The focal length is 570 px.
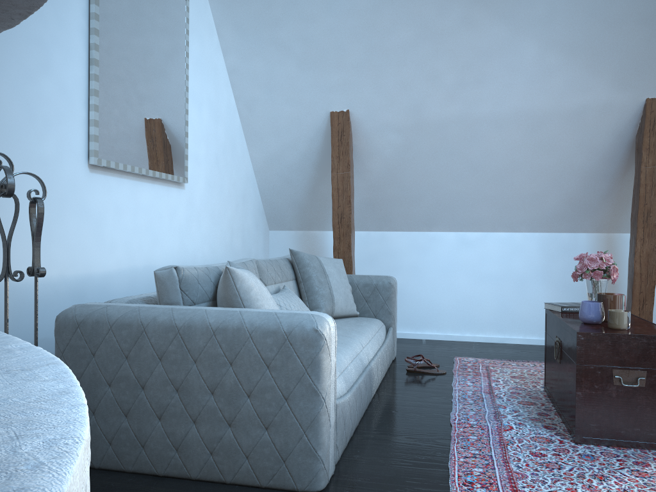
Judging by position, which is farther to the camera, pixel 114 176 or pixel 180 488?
pixel 114 176

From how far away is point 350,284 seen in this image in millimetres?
4132

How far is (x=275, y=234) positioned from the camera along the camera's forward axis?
533cm

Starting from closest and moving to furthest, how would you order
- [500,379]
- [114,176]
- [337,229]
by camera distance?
[114,176] → [500,379] → [337,229]

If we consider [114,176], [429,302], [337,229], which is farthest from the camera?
[429,302]

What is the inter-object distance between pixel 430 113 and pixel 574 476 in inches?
111

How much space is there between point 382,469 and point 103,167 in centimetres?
194

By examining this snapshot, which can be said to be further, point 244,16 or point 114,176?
point 244,16

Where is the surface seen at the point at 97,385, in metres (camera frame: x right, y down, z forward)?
(-0.86, 0.52, 2.13)

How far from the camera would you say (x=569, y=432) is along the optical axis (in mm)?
2589

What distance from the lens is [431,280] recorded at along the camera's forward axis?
501 cm

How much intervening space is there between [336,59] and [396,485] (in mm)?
3032

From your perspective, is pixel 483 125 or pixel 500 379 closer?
pixel 500 379

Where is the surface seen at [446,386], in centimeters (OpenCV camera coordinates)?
(71, 85, 342)

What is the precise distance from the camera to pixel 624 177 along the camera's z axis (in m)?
4.32

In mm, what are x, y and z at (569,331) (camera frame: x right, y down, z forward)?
(1119, 397, 2636)

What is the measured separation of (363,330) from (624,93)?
244 cm

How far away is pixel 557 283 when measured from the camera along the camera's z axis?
188 inches

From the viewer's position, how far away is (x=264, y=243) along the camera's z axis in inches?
205

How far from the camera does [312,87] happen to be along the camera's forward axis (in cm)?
429

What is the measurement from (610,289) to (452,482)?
3.27m

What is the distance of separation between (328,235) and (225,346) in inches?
128

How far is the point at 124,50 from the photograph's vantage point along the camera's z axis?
2944 millimetres
